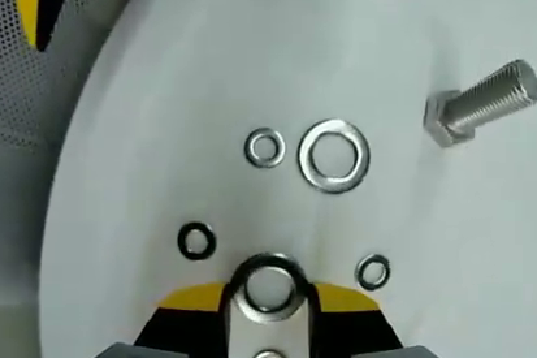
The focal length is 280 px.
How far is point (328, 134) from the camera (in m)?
0.131
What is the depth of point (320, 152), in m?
0.130
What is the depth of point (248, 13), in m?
0.141
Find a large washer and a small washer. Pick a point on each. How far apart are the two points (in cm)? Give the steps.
Large washer: pixel (269, 288), depth ≈ 12.3 cm
Small washer: pixel (195, 238), depth ≈ 12.7 cm
Offset across the image ≈ 4.3 cm
Depth offset = 12.7 - 12.3 = 0.4 cm
Straight-line distance = √(offset across the image² + depth offset²) = √(4.3² + 0.4²) = 4.3 cm
